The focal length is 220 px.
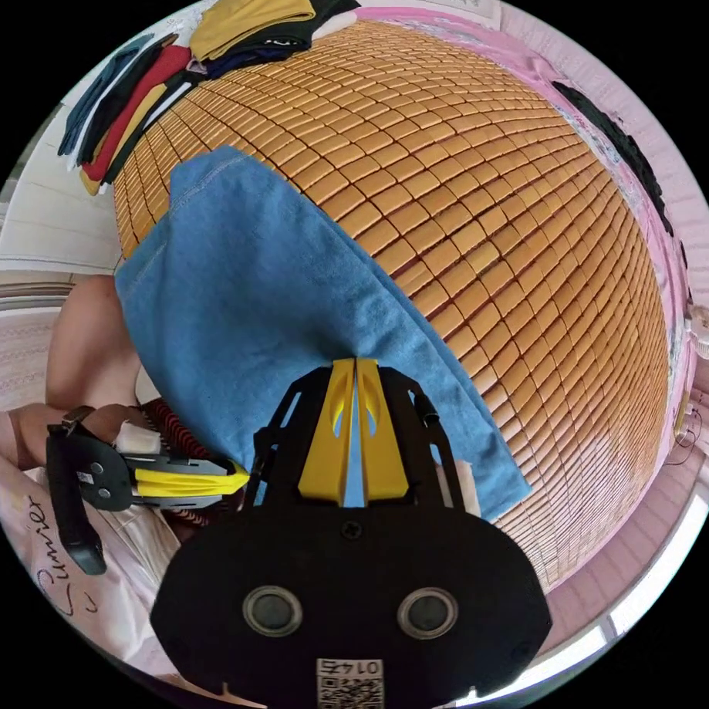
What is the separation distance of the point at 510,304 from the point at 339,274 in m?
0.163

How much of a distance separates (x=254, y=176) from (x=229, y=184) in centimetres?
2.6

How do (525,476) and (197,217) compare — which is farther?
(525,476)

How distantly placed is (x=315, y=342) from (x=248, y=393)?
80mm

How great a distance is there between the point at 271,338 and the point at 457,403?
173 millimetres

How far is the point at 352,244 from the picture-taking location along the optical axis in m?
0.166

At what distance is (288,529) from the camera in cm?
4.2

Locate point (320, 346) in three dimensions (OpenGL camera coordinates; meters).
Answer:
(-0.028, 0.007, -0.177)

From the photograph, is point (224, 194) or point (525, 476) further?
point (525, 476)

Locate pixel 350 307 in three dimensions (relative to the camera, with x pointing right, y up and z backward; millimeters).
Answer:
(-3, 38, -171)

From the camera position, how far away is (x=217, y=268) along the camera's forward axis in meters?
0.171

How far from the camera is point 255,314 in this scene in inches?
6.94

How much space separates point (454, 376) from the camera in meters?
0.176

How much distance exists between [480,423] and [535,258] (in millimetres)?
183

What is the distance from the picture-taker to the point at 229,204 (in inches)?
6.12

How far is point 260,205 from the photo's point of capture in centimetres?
15.7

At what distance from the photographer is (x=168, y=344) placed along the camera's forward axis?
7.03 inches

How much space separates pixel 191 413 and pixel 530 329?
0.364m

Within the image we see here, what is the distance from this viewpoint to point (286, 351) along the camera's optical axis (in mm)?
179

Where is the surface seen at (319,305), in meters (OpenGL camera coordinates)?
(-0.029, 0.040, -0.173)
